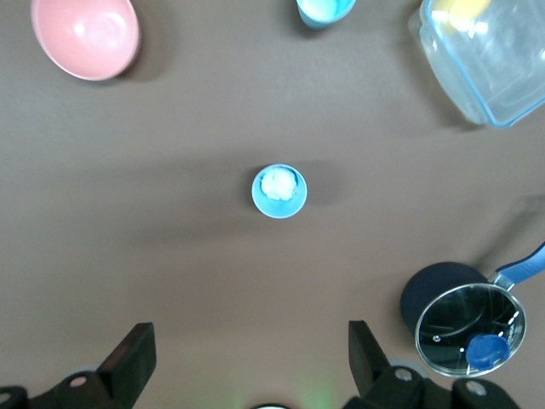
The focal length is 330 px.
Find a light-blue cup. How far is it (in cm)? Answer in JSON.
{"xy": [318, 13], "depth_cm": 46.8}
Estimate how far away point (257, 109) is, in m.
0.51
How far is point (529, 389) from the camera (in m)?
0.65
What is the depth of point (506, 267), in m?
0.50
